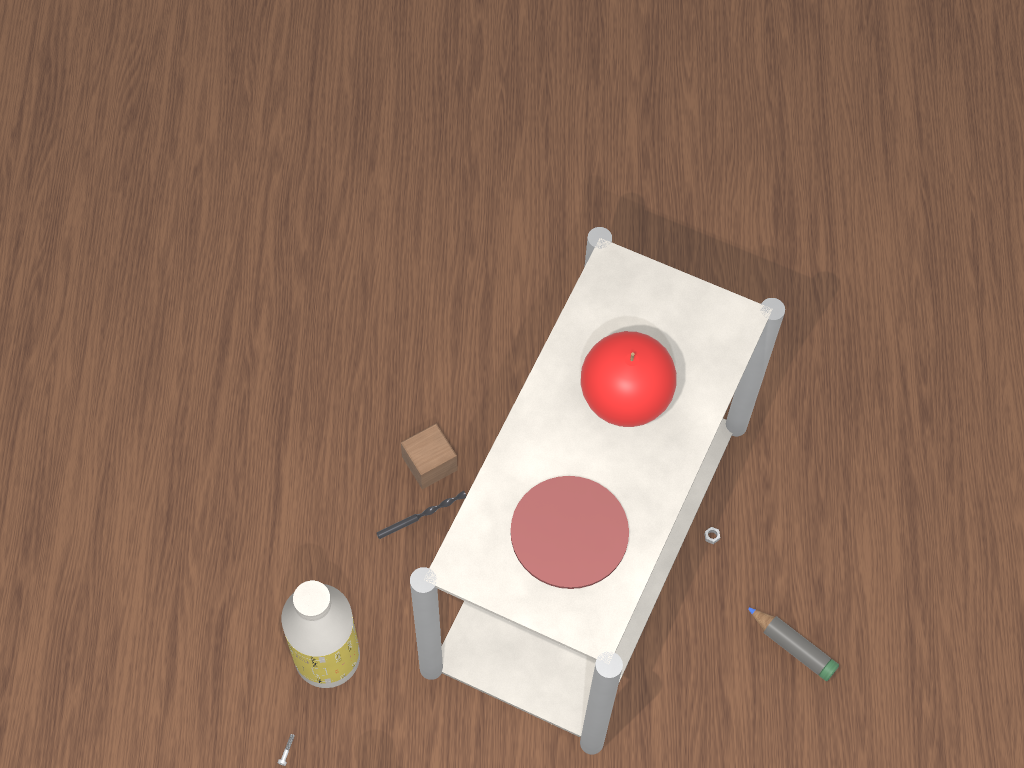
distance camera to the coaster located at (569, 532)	1.41 m
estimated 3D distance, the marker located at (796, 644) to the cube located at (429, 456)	0.37 m
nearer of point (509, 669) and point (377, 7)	point (509, 669)
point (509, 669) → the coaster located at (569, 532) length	0.25 m
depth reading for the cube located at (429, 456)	1.66 m
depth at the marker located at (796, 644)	1.61 m
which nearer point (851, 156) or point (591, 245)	point (591, 245)
